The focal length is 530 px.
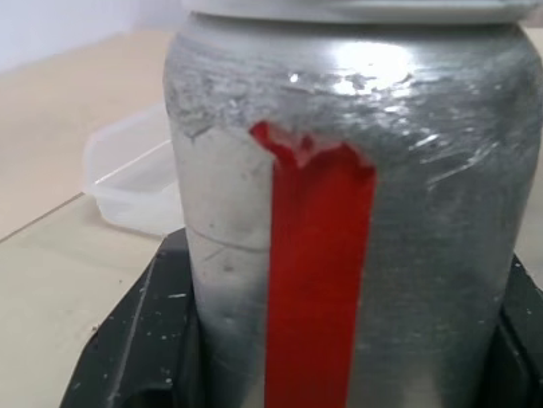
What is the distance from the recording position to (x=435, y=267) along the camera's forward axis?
5.7 cm

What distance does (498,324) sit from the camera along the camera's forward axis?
6.7cm

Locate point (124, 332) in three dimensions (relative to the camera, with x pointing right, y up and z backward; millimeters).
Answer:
(-18, -16, -66)

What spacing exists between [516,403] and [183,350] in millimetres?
40

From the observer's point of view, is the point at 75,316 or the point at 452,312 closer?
the point at 452,312

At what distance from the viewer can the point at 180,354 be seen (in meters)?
0.062

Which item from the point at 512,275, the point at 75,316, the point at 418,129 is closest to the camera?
the point at 418,129

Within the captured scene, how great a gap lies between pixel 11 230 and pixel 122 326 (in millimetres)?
255

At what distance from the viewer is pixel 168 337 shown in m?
0.064

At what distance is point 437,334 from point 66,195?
29.5cm

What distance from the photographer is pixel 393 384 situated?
6.2cm

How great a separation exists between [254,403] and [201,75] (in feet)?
0.134

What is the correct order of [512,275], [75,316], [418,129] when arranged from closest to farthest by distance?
1. [418,129]
2. [512,275]
3. [75,316]

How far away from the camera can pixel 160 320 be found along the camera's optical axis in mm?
67

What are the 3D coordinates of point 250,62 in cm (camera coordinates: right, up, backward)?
(-0.2, 1.5, -5.7)

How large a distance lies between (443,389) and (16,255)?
9.95 inches

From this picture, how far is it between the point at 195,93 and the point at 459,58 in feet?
0.095

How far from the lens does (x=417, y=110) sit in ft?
0.178

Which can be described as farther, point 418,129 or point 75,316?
point 75,316

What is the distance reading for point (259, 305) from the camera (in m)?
0.061

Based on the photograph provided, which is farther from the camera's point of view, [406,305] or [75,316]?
[75,316]

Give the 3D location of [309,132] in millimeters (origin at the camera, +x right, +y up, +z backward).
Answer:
(4, 7, -55)

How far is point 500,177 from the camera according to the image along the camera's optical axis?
0.058 meters
